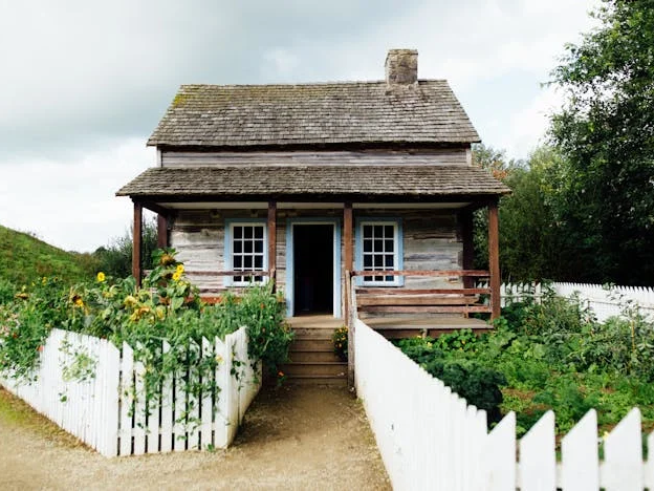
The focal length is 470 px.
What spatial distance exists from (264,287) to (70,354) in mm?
3741

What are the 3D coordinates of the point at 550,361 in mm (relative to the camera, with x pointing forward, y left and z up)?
(7923, -3652, -1895)

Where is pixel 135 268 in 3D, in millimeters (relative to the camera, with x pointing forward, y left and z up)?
(9854, 4101, -480)

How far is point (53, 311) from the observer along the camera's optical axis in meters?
6.65

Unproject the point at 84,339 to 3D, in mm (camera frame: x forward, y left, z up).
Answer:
(5477, 2908, -1122)

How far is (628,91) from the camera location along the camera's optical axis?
13.2 meters

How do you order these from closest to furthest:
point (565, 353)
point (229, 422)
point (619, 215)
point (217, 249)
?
point (229, 422), point (565, 353), point (217, 249), point (619, 215)

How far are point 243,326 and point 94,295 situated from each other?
214 centimetres

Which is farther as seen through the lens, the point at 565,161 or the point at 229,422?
the point at 565,161

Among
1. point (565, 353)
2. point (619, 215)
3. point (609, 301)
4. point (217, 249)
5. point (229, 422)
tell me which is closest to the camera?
point (229, 422)

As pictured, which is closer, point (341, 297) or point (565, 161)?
point (341, 297)

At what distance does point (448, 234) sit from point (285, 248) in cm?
403

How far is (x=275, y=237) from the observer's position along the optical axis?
32.5 feet

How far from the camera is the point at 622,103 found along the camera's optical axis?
13.4 metres

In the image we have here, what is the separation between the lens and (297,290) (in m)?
13.4

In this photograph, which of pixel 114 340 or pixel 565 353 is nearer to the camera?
pixel 114 340

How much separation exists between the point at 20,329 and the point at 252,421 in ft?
12.2

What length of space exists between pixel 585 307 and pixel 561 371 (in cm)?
356

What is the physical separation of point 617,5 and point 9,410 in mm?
16699

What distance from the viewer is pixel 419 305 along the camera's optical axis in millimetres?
10871

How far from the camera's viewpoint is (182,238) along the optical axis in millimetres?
11618

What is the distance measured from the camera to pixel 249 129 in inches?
482

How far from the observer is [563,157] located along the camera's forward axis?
14919 millimetres
